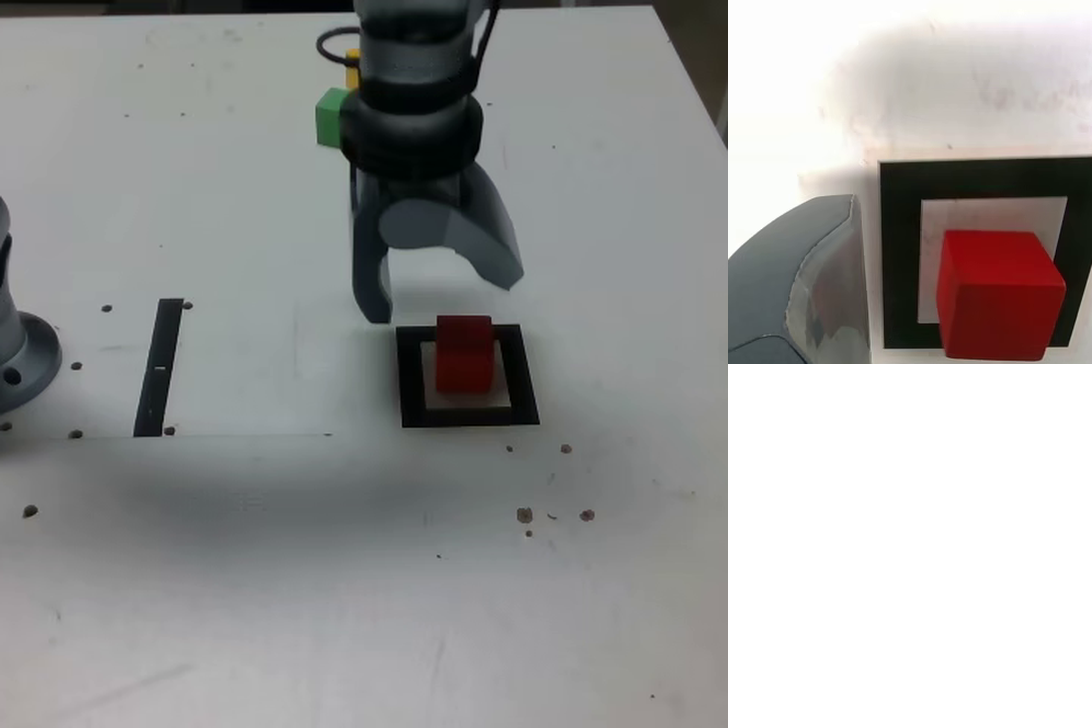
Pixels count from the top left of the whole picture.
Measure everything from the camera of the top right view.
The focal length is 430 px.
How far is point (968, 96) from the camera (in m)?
0.16
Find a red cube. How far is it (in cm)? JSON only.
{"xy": [998, 292], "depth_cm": 16.0}
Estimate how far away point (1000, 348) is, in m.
0.17
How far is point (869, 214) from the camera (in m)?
0.19
